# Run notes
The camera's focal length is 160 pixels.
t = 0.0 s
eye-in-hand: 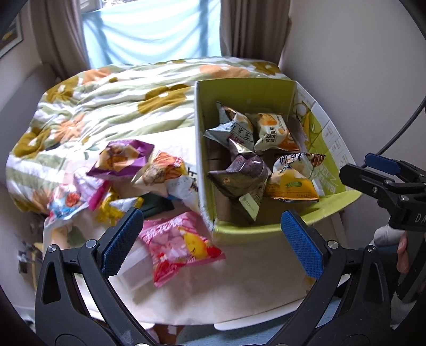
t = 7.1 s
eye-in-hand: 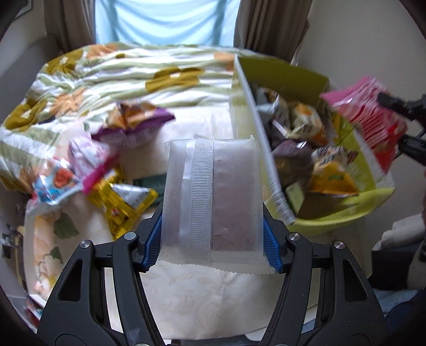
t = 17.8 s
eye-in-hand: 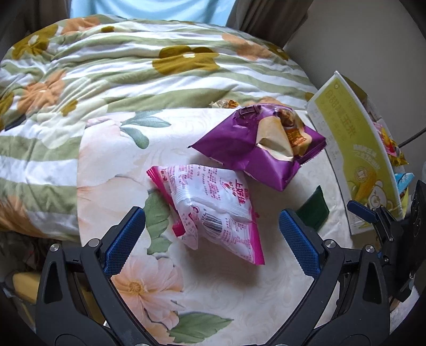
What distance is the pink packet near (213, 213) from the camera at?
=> 12.1 cm
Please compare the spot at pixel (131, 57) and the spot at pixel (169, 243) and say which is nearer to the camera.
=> The spot at pixel (169, 243)
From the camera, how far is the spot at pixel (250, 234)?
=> 14.5 cm
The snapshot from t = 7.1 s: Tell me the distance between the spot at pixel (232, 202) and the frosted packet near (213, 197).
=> 1.1 cm
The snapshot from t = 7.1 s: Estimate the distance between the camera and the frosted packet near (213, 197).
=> 9.3 cm
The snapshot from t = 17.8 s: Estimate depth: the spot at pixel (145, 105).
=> 44.9 cm
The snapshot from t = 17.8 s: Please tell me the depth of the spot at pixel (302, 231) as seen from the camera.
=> 8.1 cm
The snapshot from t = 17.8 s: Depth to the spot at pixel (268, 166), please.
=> 13.7 cm
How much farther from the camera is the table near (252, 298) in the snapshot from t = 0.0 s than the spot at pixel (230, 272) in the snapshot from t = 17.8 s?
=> 6.7 cm
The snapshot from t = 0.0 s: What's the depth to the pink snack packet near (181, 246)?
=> 22.0 cm
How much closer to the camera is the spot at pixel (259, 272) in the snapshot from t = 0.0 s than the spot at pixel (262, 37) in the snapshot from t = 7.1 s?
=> 75.7 cm
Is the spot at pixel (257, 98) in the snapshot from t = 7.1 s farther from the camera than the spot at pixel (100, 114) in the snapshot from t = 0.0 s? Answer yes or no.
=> No
